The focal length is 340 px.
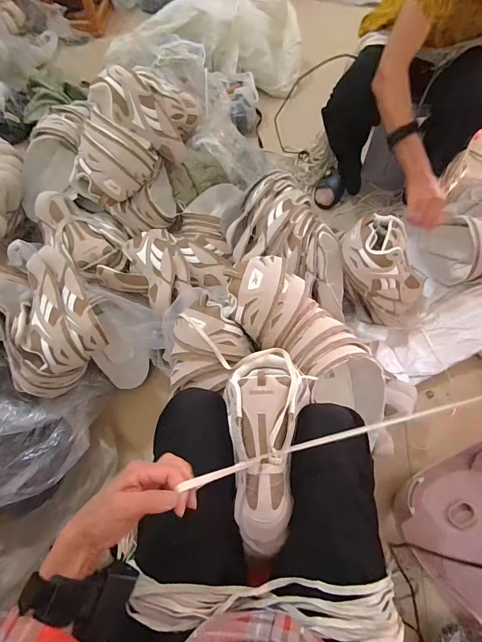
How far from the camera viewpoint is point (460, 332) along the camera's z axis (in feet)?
2.882

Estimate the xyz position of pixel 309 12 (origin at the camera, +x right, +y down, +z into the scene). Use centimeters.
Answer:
(36.1, -164.6, 191.1)

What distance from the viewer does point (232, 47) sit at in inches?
51.90

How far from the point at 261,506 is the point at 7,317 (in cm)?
59.3

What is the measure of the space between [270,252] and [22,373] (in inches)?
22.97

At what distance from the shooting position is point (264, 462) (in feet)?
1.461

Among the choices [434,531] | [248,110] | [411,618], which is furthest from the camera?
[248,110]

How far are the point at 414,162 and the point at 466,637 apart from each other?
93.2 centimetres

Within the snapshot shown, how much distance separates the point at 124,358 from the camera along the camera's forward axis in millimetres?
886

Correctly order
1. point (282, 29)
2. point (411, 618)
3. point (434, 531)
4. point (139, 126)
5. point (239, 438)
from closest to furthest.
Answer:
point (239, 438)
point (411, 618)
point (434, 531)
point (139, 126)
point (282, 29)

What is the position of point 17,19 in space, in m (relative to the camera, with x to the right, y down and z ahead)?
(-1.061, -1.422, 1.630)

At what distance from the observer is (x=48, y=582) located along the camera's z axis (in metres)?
0.289

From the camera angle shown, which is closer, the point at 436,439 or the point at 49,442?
the point at 49,442

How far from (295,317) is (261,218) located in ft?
1.072

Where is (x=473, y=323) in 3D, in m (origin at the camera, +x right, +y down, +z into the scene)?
(0.578, 0.009, 0.873)

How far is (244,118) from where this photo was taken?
4.241 ft

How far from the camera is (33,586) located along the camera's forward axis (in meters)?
0.289

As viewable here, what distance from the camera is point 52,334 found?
25.10 inches

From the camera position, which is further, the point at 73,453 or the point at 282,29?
the point at 282,29

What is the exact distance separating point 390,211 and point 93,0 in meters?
1.876

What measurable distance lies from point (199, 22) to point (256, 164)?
65.3 centimetres

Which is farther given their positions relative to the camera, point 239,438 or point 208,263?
point 208,263

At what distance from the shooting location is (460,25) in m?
0.745
